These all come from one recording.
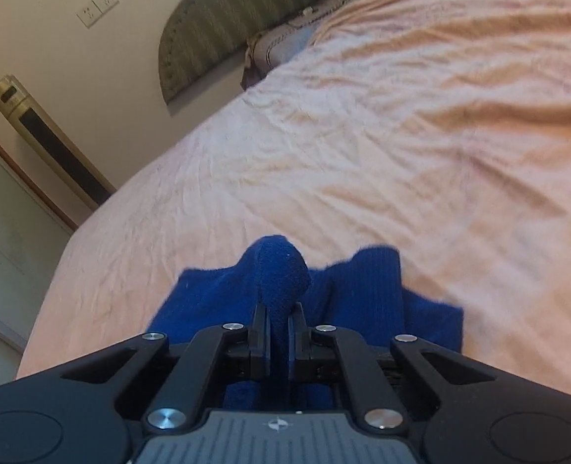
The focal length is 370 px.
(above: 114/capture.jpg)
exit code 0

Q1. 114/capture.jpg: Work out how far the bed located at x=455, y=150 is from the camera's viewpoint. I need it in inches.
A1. 10.4 inches, roughly.

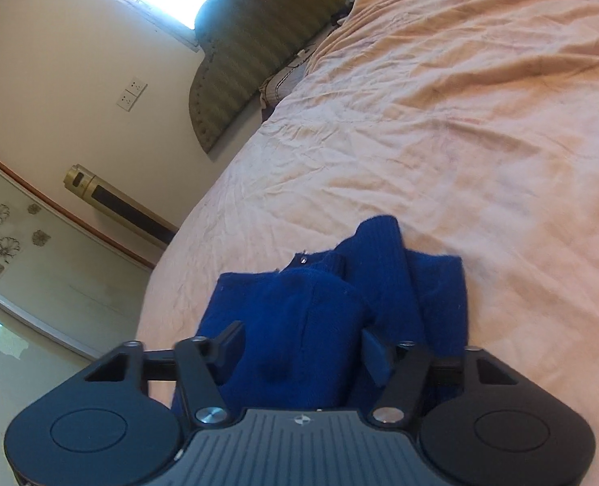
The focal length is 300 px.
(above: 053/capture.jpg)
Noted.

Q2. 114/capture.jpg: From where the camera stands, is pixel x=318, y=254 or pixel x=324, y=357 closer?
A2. Should be pixel x=324, y=357.

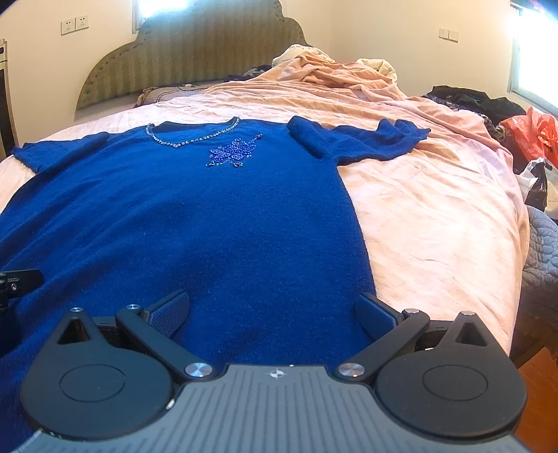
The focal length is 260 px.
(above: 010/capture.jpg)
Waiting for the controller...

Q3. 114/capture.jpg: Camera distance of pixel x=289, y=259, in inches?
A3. Depth: 5.6 inches.

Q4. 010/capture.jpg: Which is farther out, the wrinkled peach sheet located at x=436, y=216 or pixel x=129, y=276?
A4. That would be the wrinkled peach sheet located at x=436, y=216.

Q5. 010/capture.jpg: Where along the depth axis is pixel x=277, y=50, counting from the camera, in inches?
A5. Somewhere near 66.8 inches.

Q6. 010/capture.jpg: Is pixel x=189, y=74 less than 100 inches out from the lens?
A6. yes

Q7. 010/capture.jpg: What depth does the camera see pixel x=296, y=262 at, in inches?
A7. Its depth is about 6.5 inches.

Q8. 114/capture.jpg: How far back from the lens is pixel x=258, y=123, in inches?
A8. Maybe 21.3 inches.

